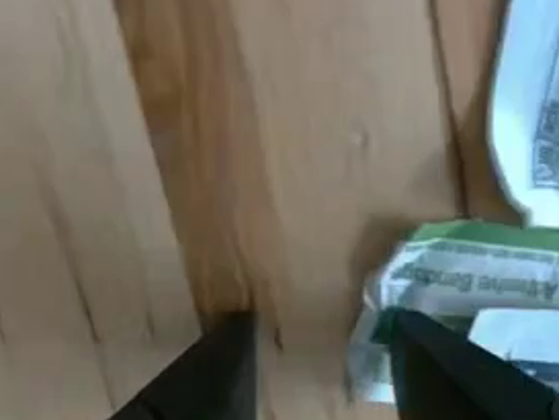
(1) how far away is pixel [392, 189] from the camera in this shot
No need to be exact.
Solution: 4 inches.
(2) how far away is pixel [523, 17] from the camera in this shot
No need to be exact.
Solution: 4 inches.
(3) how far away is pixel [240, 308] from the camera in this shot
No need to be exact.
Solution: 4 inches.
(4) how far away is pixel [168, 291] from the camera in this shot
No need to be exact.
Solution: 4 inches.
